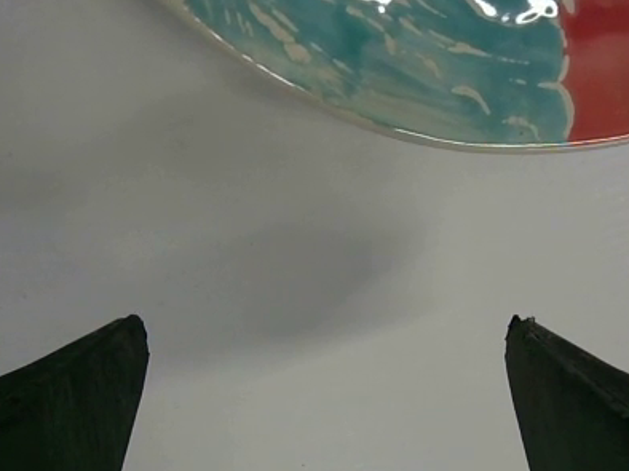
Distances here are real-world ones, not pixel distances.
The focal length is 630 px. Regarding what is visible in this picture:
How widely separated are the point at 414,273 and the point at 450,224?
2.1 cm

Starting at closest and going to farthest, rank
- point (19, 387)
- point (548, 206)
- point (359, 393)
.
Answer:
point (19, 387) → point (548, 206) → point (359, 393)

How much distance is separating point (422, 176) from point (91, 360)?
104 millimetres

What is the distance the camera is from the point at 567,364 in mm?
107

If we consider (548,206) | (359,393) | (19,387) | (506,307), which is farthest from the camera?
(359,393)

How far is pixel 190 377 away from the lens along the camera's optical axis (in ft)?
0.735

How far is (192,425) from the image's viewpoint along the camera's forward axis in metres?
0.239

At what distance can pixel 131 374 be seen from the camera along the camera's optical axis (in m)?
0.142

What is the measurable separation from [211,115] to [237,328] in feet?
0.249

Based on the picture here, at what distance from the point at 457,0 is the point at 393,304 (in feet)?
0.334

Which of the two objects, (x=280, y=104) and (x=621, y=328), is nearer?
(x=280, y=104)

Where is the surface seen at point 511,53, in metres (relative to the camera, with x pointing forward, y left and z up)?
(0.144, -0.046, 0.042)

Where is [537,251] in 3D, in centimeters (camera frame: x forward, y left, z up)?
(19.8, -7.2, -0.5)

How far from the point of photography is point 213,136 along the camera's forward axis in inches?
6.79

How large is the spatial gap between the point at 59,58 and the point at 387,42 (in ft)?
0.268

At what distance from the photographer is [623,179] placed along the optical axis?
7.22 inches

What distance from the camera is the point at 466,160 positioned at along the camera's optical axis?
0.586 feet

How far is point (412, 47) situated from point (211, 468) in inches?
7.43

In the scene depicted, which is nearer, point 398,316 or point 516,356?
point 516,356

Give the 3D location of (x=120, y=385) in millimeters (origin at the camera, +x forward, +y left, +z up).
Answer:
(135, 41, -32)

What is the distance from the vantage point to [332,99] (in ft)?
0.466

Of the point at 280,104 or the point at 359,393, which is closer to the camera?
the point at 280,104

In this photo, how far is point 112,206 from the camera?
0.184 meters
